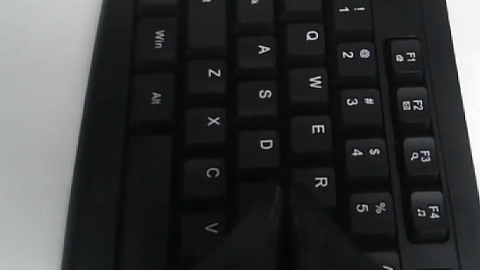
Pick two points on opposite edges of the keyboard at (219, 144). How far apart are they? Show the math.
Physical size ≈ 14.1 cm
Endpoints: (78, 145), (467, 144)
Size in pixels = √((467 - 78)² + (145 - 144)²) = 389 px
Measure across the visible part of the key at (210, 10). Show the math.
Physical size ≈ 1.5 cm
Endpoints: (187, 10), (225, 10)
Size in pixels = 225 - 187 = 38 px
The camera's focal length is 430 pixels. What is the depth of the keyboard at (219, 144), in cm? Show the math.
Distance from the camera = focal length × physical size / size in pixels = 430 × 14.1 / 389 = 15.6 cm
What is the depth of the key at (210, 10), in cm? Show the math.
Distance from the camera = focal length × physical size / size in pixels = 430 × 1.5 / 38 = 17.0 cm
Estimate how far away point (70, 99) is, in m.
0.177
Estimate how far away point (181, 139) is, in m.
0.156
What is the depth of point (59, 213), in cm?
16.4
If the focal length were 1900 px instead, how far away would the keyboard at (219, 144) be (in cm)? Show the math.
Distance from the camera = focal length × physical size / size in pixels = 1900 × 14.1 / 389 = 68.9 cm
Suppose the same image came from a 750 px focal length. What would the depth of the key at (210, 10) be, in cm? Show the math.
Distance from the camera = focal length × physical size / size in pixels = 750 × 1.5 / 38 = 29.6 cm
